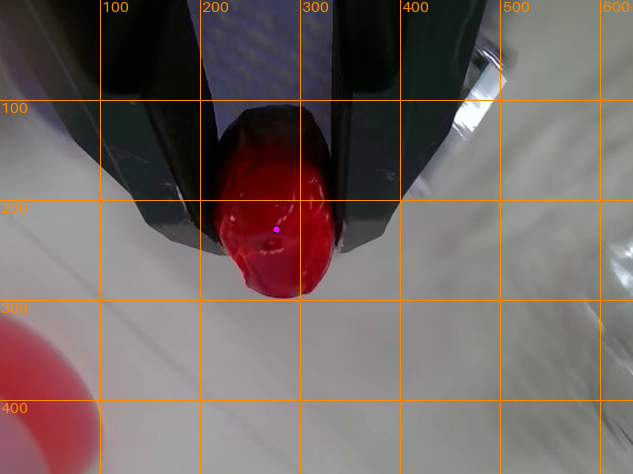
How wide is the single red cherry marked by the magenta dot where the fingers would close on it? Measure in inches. 0.7 inches
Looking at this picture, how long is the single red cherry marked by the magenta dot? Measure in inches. 1.3 inches
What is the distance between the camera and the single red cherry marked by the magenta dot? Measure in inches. 2.9 inches
